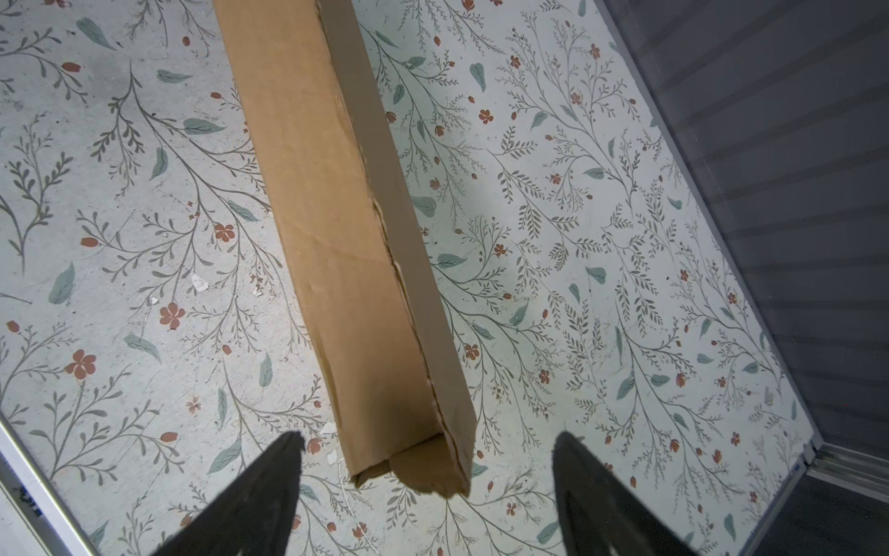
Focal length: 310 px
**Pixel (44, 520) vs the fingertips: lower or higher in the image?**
In the image, pixel (44, 520) appears lower than the fingertips.

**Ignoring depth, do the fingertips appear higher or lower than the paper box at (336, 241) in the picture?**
In the picture, the fingertips appear lower than the paper box at (336, 241).

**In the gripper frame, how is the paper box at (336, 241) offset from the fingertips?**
The gripper should go 1.3 inches left, 1.7 inches up and 1.9 inches forward.

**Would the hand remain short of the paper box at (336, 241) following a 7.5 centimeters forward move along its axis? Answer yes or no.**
No.

